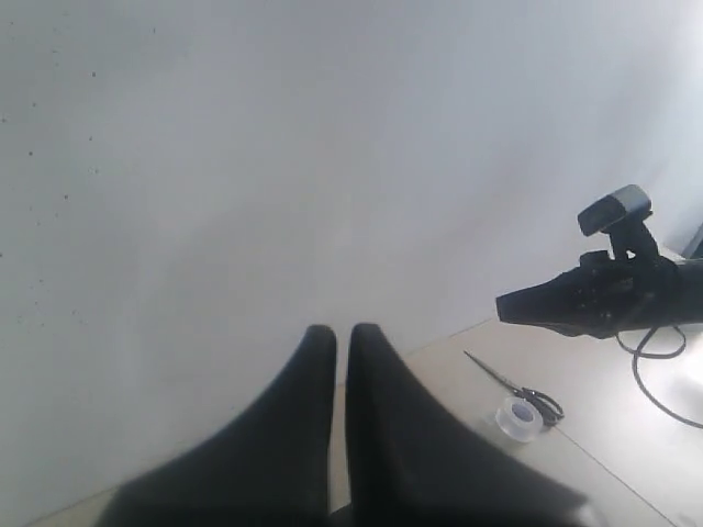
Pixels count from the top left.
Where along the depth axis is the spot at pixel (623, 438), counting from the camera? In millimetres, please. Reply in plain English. The depth of the spot at pixel (623, 438) is 960 mm.
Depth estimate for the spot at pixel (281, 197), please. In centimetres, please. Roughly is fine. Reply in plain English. The estimated depth of the spot at pixel (281, 197) from the camera is 56 cm.
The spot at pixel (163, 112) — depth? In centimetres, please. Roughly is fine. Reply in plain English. The distance from the camera to the spot at pixel (163, 112) is 42 cm.
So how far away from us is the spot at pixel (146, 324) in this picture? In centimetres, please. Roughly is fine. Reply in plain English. Measured from the camera, the spot at pixel (146, 324) is 53 cm away.
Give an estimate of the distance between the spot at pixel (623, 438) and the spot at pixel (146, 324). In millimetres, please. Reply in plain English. Going straight from the spot at pixel (623, 438) to the spot at pixel (146, 324) covers 845 mm.
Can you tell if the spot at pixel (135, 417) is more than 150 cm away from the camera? No
